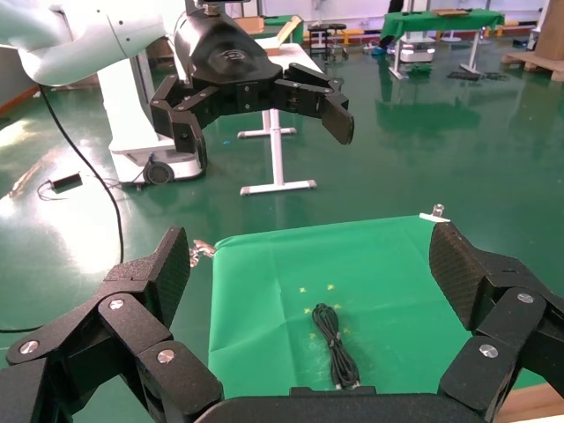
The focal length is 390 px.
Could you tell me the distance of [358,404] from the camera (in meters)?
0.066

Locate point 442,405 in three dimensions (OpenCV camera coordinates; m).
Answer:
(0.028, 0.034, 0.065)

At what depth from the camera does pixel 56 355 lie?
0.087 metres

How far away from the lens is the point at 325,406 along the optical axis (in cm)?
6.6

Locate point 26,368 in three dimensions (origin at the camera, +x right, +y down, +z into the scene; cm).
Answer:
(-5.3, 3.3, 7.9)

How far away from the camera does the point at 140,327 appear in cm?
9.2

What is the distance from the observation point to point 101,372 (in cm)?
9.7

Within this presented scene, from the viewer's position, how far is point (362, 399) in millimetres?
66

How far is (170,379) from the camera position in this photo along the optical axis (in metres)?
0.077

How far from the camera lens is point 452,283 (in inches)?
5.07

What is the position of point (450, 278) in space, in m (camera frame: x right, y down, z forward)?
(0.057, 0.023, 0.130)

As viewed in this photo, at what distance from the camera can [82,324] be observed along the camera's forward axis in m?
0.096
